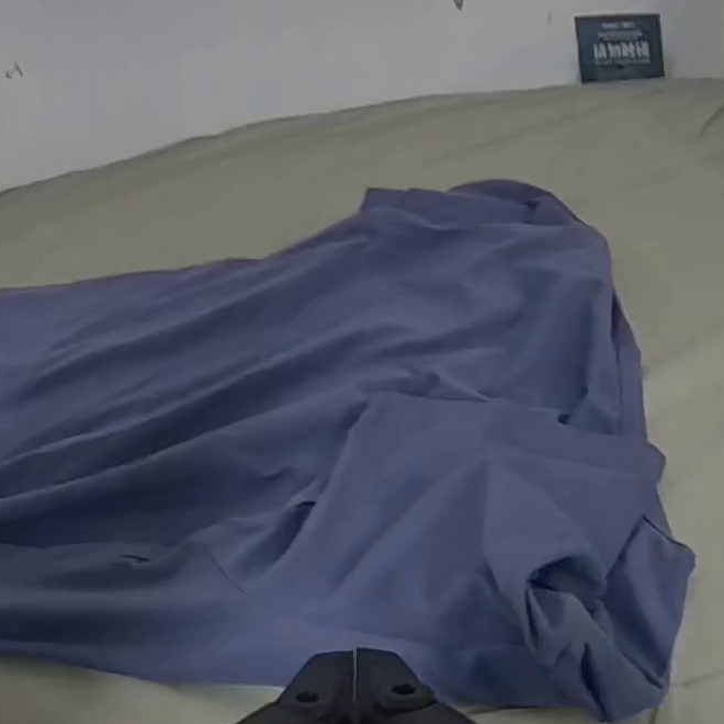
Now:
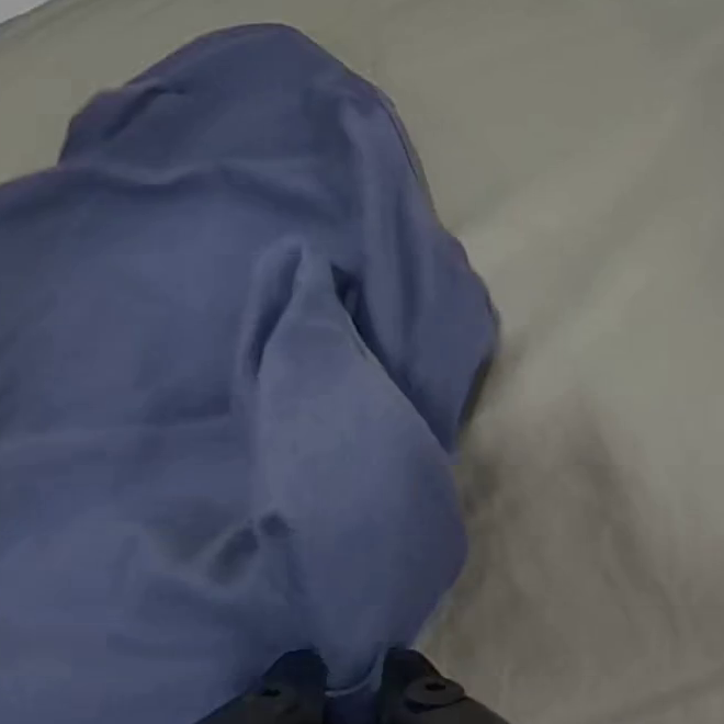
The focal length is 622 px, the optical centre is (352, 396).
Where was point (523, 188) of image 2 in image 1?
[698, 345]
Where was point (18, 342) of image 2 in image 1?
[330, 402]
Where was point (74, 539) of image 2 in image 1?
[419, 534]
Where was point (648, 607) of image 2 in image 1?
out of view
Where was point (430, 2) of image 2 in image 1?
[608, 197]
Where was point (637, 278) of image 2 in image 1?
out of view
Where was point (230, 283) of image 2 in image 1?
[516, 383]
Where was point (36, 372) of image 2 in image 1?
[355, 425]
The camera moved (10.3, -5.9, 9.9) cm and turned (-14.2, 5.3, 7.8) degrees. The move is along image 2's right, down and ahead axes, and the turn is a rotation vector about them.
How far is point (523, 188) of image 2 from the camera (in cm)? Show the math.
In image 1: (698, 345)
Lens distortion: too large to triangulate
Depth by eye: about 26.3 cm
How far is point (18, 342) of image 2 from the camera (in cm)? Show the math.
In image 1: (330, 402)
Lens distortion: too large to triangulate
Depth by eye: about 26.3 cm
